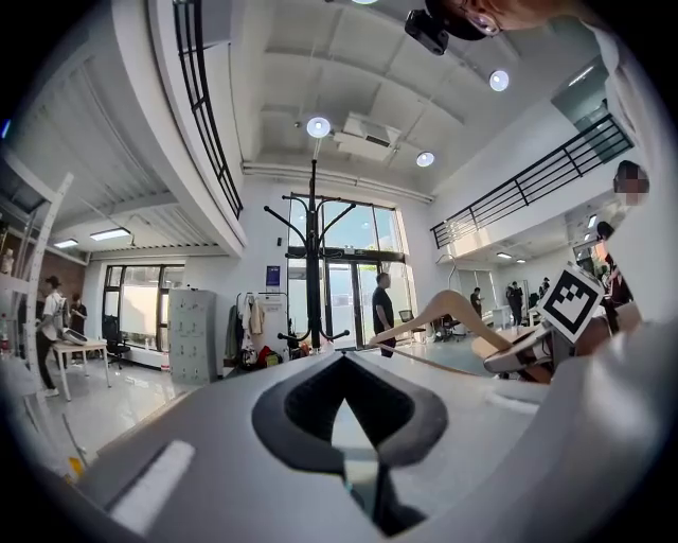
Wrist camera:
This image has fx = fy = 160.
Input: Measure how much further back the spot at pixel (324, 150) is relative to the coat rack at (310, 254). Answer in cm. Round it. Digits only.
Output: 342
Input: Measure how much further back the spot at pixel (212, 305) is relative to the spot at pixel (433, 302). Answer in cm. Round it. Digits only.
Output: 234
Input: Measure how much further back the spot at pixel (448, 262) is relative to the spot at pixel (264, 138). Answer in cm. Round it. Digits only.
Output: 113
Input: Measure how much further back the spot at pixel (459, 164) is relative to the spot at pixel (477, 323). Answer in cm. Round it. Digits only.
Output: 342
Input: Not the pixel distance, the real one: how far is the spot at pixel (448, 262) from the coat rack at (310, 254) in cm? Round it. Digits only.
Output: 539
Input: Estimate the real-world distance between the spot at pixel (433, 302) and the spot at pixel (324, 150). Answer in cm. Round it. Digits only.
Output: 526
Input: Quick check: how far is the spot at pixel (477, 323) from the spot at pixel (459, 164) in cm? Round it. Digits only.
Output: 581
